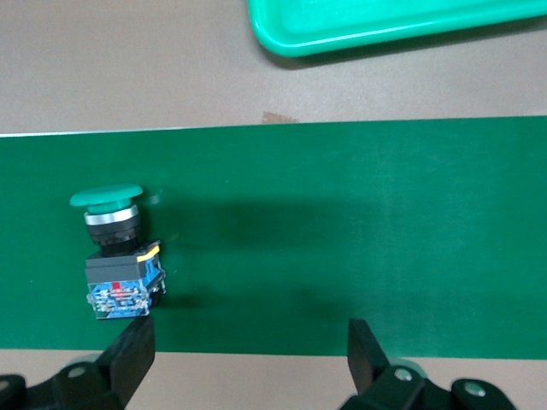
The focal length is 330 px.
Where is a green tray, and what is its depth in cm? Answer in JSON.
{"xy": [342, 38], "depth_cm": 22.7}
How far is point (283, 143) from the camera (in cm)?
19.5
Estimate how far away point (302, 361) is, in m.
0.295
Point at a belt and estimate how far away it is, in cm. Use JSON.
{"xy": [385, 239], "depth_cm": 19.8}
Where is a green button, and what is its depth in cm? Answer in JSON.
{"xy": [115, 255], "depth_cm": 17.8}
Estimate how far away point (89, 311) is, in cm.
21.9
